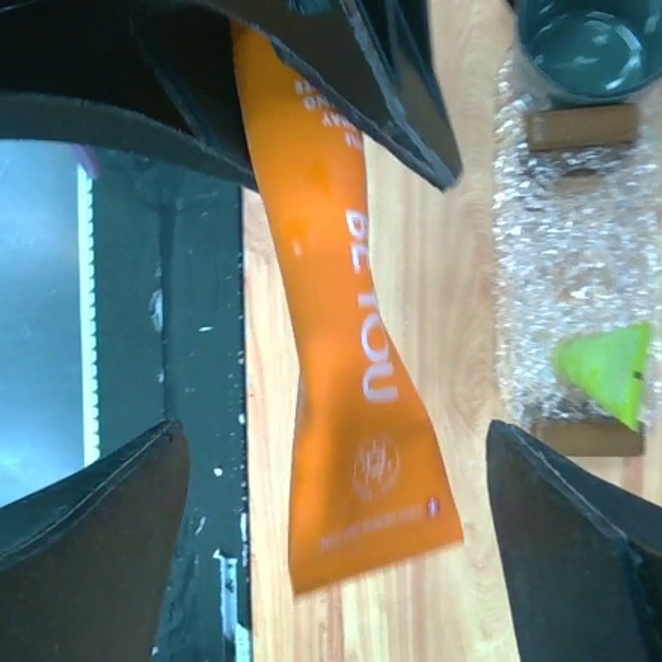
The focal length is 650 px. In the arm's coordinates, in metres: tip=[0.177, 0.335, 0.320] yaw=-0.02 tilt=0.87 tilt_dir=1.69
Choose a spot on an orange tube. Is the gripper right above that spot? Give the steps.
Orange tube: pixel (373, 504)
Going straight down, the gripper lands at: (311, 436)
Error right in the picture: about 0.015 m
Error up in the picture: about -0.014 m
Picture right, in the arm's axes = (cos(yaw), sin(yaw)) = (cos(-0.02), sin(-0.02)) = (1.000, -0.020)
Picture up, in the arm's axes = (-sin(yaw), cos(yaw)) = (0.020, 1.000)
Move = error right * picture right + error up * picture up = 0.015 * (1.000, -0.020) + (-0.014) * (0.020, 1.000) = (0.015, -0.014) m
New position = tip + move = (0.177, 0.335) + (0.015, -0.014) = (0.192, 0.321) m
Length of the move = sqrt(0.015^2 + (-0.014)^2) = 0.021 m
Lined up (within 0.02 m)? 0.021 >= 0.02, so no
